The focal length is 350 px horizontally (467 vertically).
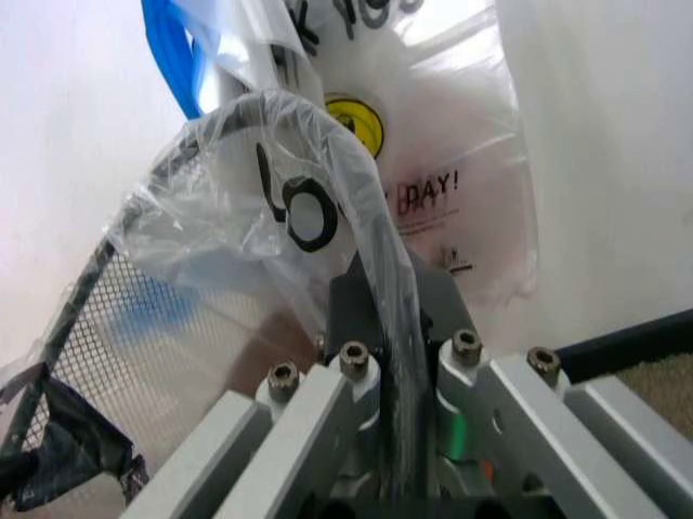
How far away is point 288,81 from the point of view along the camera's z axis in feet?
0.841

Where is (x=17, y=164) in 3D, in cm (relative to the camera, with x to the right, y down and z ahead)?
(-39.2, -8.8, 41.8)

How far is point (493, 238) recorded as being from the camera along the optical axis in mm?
332

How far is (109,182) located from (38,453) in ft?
1.020

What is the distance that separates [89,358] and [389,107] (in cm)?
26.2

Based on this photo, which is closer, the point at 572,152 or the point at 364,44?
the point at 364,44

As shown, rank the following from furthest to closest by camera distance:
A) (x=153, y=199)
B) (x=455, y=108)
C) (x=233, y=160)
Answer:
(x=455, y=108), (x=153, y=199), (x=233, y=160)

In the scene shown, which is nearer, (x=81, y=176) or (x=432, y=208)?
(x=432, y=208)

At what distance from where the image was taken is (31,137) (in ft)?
1.321

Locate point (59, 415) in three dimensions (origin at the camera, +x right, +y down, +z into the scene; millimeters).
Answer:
(-148, 60, 181)

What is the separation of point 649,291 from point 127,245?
0.529 metres

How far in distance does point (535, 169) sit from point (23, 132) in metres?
0.571

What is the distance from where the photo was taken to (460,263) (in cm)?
35.4

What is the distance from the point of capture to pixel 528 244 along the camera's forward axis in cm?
32.4

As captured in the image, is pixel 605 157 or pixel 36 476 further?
pixel 605 157

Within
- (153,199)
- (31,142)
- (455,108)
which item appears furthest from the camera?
(31,142)

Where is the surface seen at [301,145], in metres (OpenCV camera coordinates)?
(-0.016, -0.033, 0.131)

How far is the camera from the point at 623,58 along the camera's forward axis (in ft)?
1.051

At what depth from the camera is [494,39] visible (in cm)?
27.3

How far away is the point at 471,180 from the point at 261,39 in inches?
7.74

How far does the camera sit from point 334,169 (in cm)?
11.2

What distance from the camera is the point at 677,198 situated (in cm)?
36.6

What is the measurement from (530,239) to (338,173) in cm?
27.4
